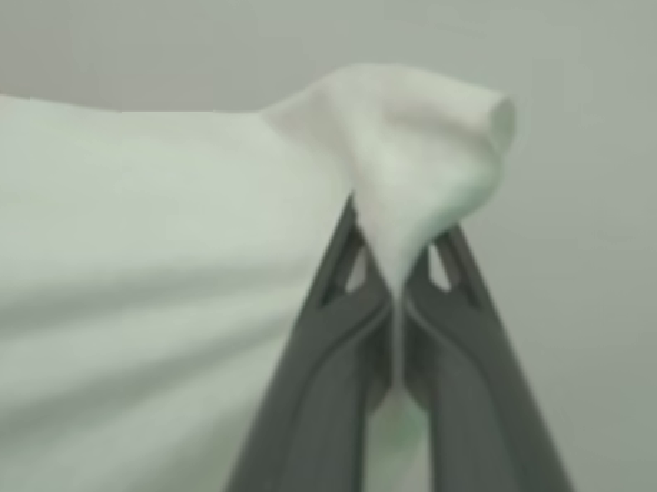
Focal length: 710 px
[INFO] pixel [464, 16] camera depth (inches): 12.3
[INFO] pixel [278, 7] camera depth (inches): 12.1
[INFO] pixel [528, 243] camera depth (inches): 13.5
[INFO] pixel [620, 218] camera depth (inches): 13.3
